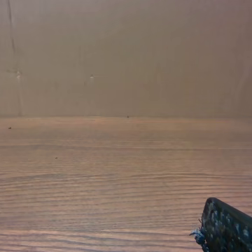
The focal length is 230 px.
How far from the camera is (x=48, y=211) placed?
1.036 feet

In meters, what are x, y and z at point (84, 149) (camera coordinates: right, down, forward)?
(-0.088, 0.050, 0.469)

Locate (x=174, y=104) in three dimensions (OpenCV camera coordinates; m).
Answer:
(0.131, -0.061, 0.651)

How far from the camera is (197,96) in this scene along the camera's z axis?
2.134 feet

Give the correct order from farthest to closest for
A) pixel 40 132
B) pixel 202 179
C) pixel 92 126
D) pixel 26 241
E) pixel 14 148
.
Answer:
pixel 92 126
pixel 40 132
pixel 14 148
pixel 202 179
pixel 26 241

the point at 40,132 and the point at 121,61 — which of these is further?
the point at 121,61

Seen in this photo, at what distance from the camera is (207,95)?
654mm

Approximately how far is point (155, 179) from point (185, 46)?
35.7 cm

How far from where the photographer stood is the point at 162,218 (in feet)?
1.073

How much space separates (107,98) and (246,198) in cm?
38.1

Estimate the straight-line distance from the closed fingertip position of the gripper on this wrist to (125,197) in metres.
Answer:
0.275

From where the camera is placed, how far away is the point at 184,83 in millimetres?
630

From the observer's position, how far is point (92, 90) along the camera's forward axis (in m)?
0.602

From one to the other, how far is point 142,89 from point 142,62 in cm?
7.0

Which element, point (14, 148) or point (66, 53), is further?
point (66, 53)

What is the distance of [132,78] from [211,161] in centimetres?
28.0

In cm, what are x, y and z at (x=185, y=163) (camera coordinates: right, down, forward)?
(11.2, 7.2, 45.8)

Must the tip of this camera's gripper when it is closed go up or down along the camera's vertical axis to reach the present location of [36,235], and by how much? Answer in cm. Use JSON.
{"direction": "down", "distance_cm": 10.7}

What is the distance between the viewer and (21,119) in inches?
22.83

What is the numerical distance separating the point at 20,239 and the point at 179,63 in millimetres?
525

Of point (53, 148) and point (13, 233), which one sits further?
point (53, 148)

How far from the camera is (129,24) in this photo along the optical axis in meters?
0.547

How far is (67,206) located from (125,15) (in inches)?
17.45

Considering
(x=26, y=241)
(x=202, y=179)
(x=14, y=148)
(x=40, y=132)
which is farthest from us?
(x=40, y=132)

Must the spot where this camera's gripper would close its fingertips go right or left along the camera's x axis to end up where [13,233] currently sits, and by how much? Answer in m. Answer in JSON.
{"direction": "left", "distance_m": 0.131}

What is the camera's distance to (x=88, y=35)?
54.2 cm

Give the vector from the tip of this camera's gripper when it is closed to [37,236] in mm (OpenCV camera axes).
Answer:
(-98, 108, 183)
